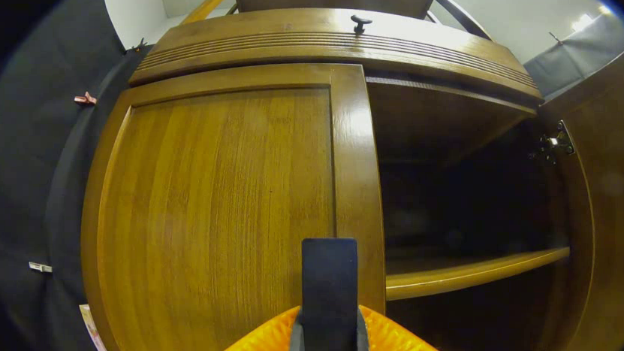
Would you say pixel x=170, y=177 sits under 7 centimeters away from the camera?
No.

Tell me which of pixel x=516, y=237 and pixel x=357, y=91 is more distant from the lens.
Pixel x=516, y=237.

Which is the far one, pixel x=507, y=307 or pixel x=352, y=267?
Pixel x=507, y=307.

Which is at less depth: pixel x=454, y=184 or pixel x=312, y=161?
Pixel x=312, y=161.

How distant is pixel x=357, y=91 from pixel x=352, y=267, in centimeters?
16.3 centimeters.

